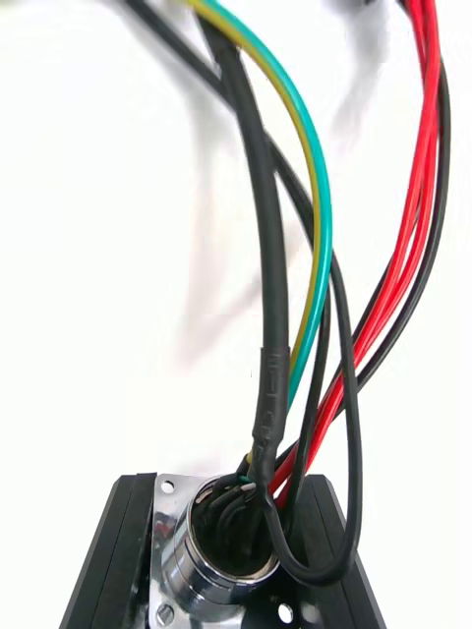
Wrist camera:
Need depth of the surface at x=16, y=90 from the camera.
The surface at x=16, y=90 has a depth from the camera of 9.3 cm.

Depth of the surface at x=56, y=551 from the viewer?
Looking through the camera, the surface at x=56, y=551 is about 14.4 cm away.

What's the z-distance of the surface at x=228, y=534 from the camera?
Relative to the camera, the surface at x=228, y=534 sits at a depth of 8.5 cm.

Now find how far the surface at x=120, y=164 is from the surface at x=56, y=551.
In the real scene, the surface at x=56, y=551 and the surface at x=120, y=164 are separated by 14.2 cm, point to point.

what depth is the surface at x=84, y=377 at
The scene depth at the surface at x=84, y=377 is 12.1 cm.

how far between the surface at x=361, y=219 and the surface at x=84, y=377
The Euclidean distance from the surface at x=361, y=219 to the surface at x=84, y=377 measures 9.6 cm.

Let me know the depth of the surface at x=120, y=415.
From the lens, the surface at x=120, y=415 is about 12.6 cm away.

